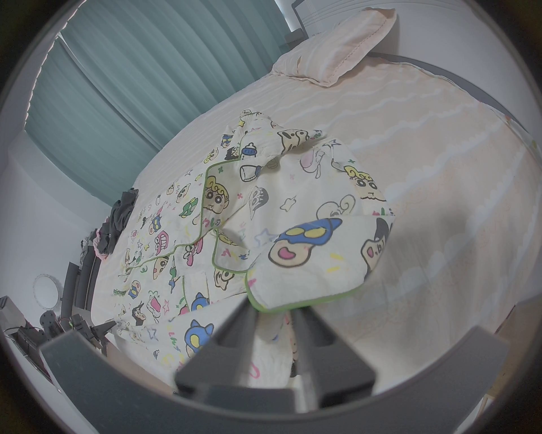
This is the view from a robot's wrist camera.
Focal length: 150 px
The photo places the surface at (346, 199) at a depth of 0.126 m.
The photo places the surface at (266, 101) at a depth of 0.391 m.
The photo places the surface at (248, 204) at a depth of 0.197 m.
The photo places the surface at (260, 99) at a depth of 0.437 m.
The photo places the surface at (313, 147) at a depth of 0.182 m.
